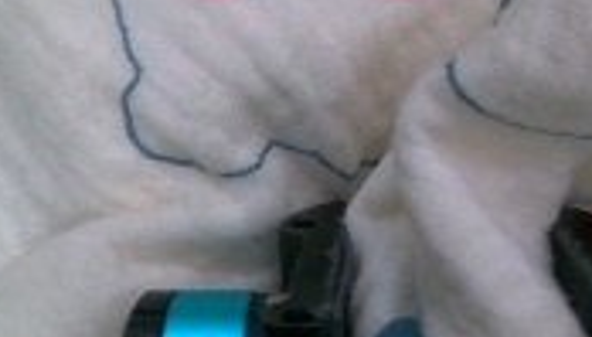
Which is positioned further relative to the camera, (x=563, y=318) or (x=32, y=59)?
(x=32, y=59)

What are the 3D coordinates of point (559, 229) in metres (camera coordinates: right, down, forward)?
(0.032, 0.007, 0.088)

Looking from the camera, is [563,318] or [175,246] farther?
[175,246]

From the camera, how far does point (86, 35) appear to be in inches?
3.90

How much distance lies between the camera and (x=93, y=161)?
10.0cm

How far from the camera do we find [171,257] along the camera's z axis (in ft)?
0.329

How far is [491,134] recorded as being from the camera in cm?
8.6

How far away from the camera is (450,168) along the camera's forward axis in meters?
0.086

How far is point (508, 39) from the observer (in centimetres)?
8.1

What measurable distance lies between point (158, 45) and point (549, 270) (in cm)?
5.6

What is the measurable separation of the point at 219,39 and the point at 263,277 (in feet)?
0.107

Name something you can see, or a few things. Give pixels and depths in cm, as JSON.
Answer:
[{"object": "printed cloth", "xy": [331, 165], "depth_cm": 9.9}]

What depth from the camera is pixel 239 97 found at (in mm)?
98

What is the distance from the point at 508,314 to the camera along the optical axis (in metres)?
0.077

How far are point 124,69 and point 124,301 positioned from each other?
0.030 metres

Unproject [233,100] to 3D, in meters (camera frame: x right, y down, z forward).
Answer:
(-0.008, -0.009, 0.098)
